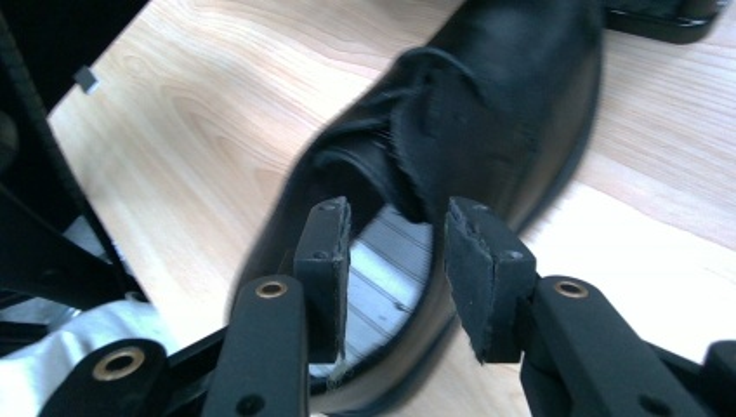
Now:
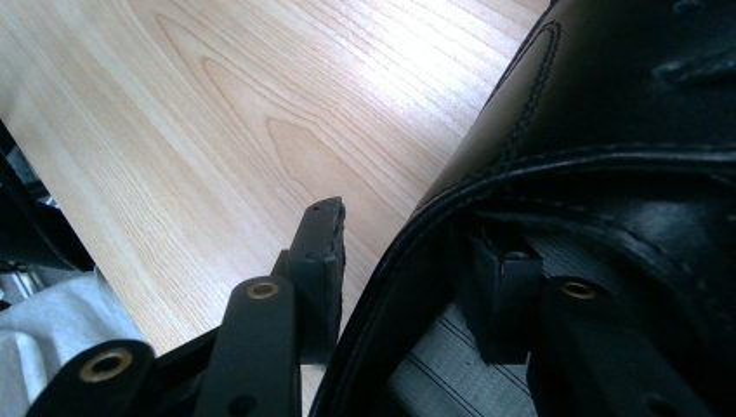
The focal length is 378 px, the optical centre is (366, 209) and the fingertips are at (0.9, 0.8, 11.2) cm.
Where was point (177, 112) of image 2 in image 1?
[200, 171]
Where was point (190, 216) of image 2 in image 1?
[202, 235]
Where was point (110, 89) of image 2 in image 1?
[157, 161]
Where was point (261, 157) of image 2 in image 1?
[251, 193]
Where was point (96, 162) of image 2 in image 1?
[142, 208]
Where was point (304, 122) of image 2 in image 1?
[279, 170]
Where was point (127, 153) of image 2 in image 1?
[164, 200]
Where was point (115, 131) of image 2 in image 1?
[158, 186]
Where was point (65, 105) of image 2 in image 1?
[126, 173]
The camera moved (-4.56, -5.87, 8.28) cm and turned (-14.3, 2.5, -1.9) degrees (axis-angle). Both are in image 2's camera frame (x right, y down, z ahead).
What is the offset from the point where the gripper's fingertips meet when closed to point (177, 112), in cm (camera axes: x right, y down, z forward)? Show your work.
Match in image 1: (200, 171)
Lens distortion: small
Without the rotation = (200, 171) rotated by (14.3, -2.5, 1.9) degrees = (172, 63)
Disparity in y = 63 - 112 = -49 px
Pixels from centre = 63 - 209 = -146 px
Depth = (focal length * move down - pixels from centre * move ahead) / disparity = (378 * (-5.87) - (-146) * 8.28) / (-49) = (-2218.86 - (-1208.88)) / (-49) = -1009.98 / (-49) = 20.6 cm
Right of the camera = (x - centre x) * depth / focal length = (177 - 366) * 20.6 / 378 = -10.3 cm
Down from the camera = (y - centre y) * depth / focal length = (112 - 209) * 20.6 / 378 = -5.3 cm
Offset = (right, down, depth) - fingertips = (-10.3, -5.3, 20.6) - (0.9, 0.8, 11.2) = (-11.2, -6.1, 9.4) cm
Would the fingertips close on that exact spot? no
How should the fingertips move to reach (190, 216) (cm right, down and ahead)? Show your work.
Match in image 1: (202, 235)
Lens distortion: small
Without the rotation = (202, 235) rotated by (14.3, -2.5, 1.9) degrees = (180, 133)
Disparity in y = 133 - 216 = -83 px
Pixels from centre = 133 - 209 = -76 px
Depth = (focal length * move down - pixels from centre * move ahead) / disparity = (378 * (-5.87) - (-76) * 8.28) / (-83) = (-2218.86 - (-629.28)) / (-83) = -1589.58 / (-83) = 19.2 cm
Right of the camera = (x - centre x) * depth / focal length = (190 - 366) * 19.2 / 378 = -8.9 cm
Down from the camera = (y - centre y) * depth / focal length = (216 - 209) * 19.2 / 378 = 0.4 cm
Offset = (right, down, depth) - fingertips = (-8.9, 0.4, 19.2) - (0.9, 0.8, 11.2) = (-9.8, -0.4, 8.0) cm
Would the fingertips close on that exact spot? no
